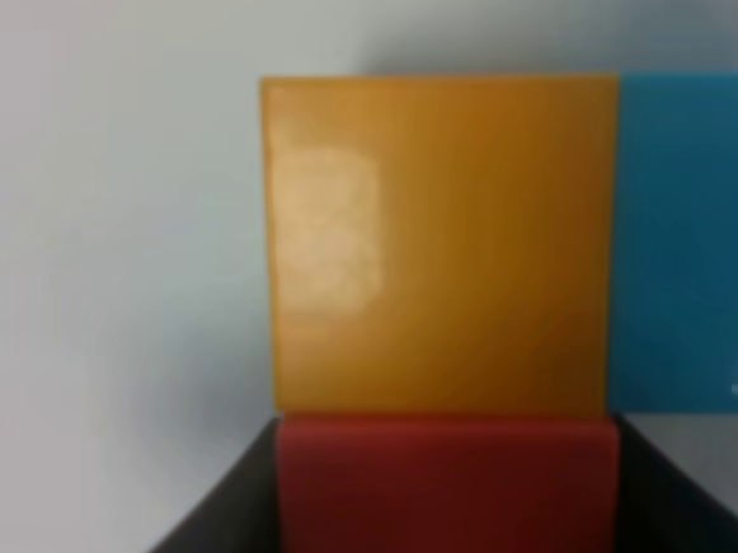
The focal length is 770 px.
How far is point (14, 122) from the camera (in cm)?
16.4
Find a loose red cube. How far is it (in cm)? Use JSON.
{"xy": [447, 484], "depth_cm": 11.0}
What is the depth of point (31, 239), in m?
0.167
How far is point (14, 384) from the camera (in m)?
0.172
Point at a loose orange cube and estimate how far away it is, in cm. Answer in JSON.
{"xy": [438, 248], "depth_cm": 10.8}
